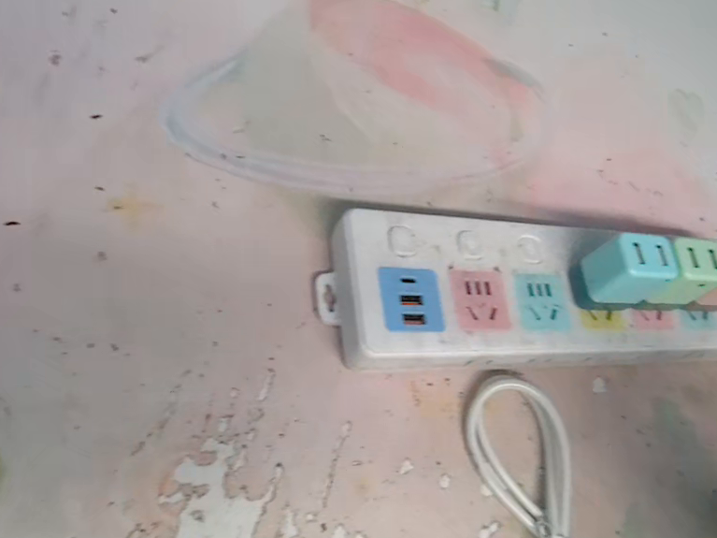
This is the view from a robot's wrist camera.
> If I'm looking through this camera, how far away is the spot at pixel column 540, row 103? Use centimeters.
47.2 cm
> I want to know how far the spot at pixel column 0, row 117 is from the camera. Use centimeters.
33.5 cm
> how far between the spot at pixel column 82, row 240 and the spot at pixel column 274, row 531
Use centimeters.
15.9 cm
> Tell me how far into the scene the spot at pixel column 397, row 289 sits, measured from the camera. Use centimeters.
33.0 cm
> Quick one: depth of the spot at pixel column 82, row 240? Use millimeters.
322 mm
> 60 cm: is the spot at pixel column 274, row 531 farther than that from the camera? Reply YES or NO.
NO
